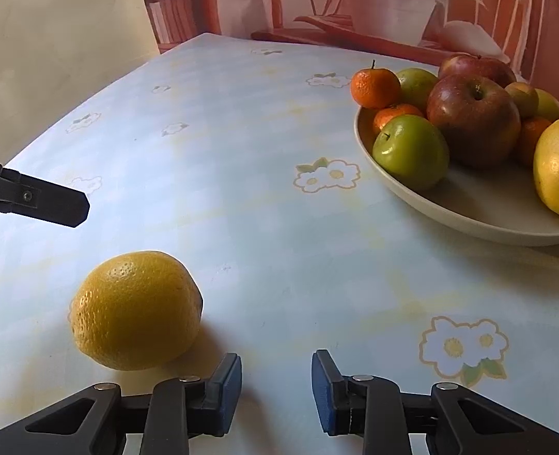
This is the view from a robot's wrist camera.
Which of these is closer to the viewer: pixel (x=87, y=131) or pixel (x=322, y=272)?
Pixel (x=322, y=272) is closer to the camera.
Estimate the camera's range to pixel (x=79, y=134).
The camera is 15.0in from pixel (x=79, y=134).
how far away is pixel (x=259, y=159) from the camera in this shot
11.4in from the camera.
